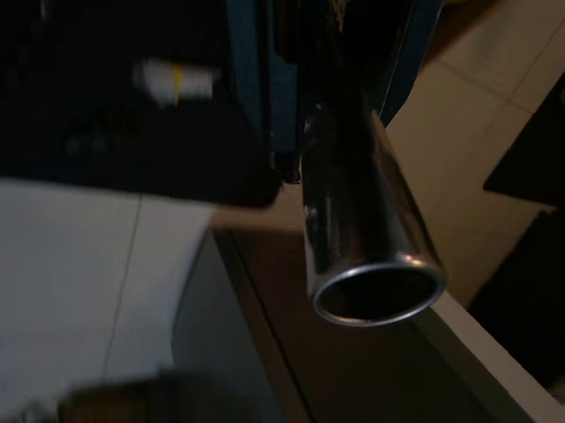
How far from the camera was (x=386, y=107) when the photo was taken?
0.076 meters

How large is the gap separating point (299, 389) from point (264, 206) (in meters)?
0.479

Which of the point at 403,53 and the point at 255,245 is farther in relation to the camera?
the point at 255,245

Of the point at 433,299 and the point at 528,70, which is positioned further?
the point at 528,70

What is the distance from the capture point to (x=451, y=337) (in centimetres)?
85.3

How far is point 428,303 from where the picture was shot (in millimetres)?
64

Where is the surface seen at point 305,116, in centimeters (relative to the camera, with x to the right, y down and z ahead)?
(0.4, -1.9, 6.6)

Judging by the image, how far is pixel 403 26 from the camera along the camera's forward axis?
0.065 m

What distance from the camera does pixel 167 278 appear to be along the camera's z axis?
974mm

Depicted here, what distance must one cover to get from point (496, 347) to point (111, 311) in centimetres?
100.4

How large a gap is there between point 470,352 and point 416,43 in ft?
3.076

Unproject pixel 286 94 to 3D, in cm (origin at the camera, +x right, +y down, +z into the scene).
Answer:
(0.1, -2.3, 6.8)

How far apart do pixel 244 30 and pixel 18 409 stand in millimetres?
1336

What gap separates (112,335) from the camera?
3.241 ft

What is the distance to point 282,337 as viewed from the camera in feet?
2.299

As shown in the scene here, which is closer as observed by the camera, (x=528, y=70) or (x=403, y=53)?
(x=403, y=53)

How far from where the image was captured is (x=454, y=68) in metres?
0.938
